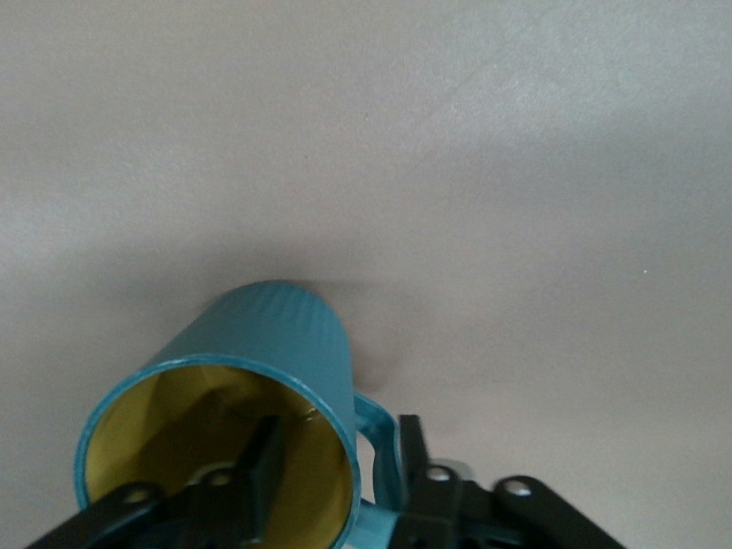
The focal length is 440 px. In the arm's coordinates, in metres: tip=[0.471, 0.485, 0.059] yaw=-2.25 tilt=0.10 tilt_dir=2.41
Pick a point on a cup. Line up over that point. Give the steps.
Cup: pixel (275, 332)
Spot straight below the gripper: (339, 437)
Offset right in the image ≈ -0.019 m
Offset up in the image ≈ 0.044 m
Image right, in the arm's axes = (cos(yaw), sin(yaw)) = (cos(-2.25), sin(-2.25)) = (-0.628, -0.778)
Image up, in the arm's axes = (-sin(yaw), cos(yaw)) = (0.778, -0.628)
Move = offset right · image right + offset up · image up = -0.019 · (-0.628, -0.778) + 0.044 · (0.778, -0.628) = (0.046, -0.013) m
New position = tip + move = (0.471, 0.485) + (0.046, -0.013) = (0.517, 0.472) m
Length of the move = √(0.046² + (-0.013)²) = 0.048 m
Lined up before the move (within 0.02 m)? 0.048 ≥ 0.02, so no
